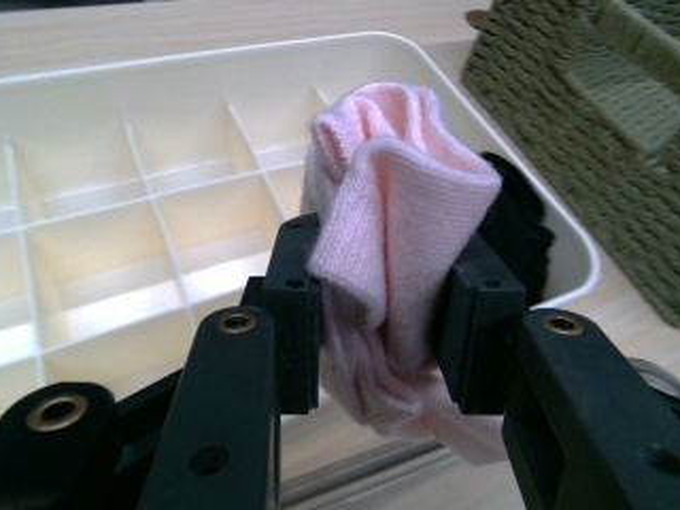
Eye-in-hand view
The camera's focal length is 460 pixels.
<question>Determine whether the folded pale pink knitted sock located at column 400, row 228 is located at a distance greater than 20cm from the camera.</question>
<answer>no</answer>
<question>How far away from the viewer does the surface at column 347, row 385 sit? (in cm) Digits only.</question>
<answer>10.0</answer>
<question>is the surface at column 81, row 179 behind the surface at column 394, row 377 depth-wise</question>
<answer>yes</answer>
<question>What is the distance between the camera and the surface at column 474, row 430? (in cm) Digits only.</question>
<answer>10.2</answer>
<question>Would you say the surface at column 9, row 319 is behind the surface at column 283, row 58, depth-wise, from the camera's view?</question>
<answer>no</answer>
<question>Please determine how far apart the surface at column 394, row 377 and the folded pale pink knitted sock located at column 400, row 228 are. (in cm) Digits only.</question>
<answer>3.5</answer>
